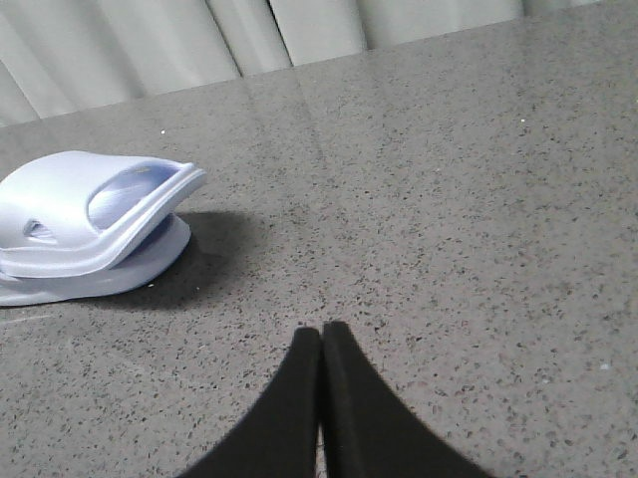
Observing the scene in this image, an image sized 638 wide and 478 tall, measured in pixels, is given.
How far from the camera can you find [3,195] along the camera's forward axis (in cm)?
29.9

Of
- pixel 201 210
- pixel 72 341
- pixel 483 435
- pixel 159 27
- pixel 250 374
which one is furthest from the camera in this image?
pixel 159 27

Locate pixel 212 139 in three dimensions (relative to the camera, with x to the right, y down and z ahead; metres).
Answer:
(-0.113, -0.092, 0.504)

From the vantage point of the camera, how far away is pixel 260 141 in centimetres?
46.6

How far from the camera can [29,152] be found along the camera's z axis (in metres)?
0.658

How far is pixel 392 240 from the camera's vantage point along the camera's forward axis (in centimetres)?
30.0

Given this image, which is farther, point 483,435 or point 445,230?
point 445,230

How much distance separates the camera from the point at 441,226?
297 mm

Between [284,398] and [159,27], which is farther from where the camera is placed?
[159,27]

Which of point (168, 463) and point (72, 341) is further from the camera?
point (72, 341)

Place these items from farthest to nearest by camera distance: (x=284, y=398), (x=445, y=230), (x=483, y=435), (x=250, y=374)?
(x=445, y=230)
(x=250, y=374)
(x=483, y=435)
(x=284, y=398)

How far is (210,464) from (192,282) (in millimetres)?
275

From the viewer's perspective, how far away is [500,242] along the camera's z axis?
27.2 centimetres

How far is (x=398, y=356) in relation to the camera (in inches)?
9.26

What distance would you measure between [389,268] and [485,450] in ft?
0.375

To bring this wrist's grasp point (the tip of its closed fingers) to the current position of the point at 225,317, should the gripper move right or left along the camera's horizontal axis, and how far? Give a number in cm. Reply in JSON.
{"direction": "left", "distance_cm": 5.9}

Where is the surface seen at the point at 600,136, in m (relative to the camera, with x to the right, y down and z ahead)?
(0.177, -0.059, 0.315)

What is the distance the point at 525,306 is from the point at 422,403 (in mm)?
70

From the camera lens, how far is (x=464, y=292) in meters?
0.253

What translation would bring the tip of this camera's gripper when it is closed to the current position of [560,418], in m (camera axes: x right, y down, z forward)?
(0.092, 0.042, 0.074)

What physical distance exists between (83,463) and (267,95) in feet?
1.361

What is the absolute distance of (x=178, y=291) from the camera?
1.071 feet

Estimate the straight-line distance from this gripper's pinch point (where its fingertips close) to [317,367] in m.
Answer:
0.025

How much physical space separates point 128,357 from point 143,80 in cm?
49.6

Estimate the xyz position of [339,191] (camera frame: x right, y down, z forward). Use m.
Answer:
(0.012, -0.027, 0.359)

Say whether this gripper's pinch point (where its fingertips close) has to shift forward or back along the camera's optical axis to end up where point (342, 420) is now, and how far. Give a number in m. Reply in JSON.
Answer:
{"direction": "back", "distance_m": 0.041}

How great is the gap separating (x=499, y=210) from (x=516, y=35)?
26.3cm
